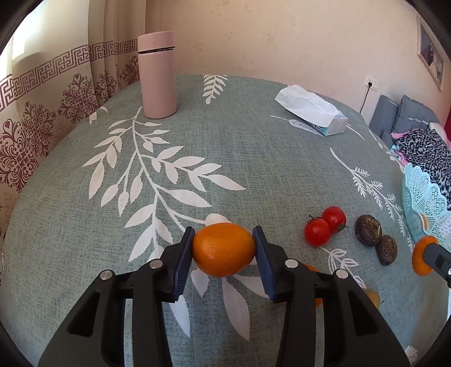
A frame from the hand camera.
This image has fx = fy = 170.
As far as I can tell, the oval orange fruit is 97 mm from the camera.
The span of the oval orange fruit from edge to edge is 40 mm.
Looking at the tissue pack and the teal leaf-print cloth, what sits nearer the lens is the teal leaf-print cloth.
The pink flask appears at a camera distance of 228 mm.
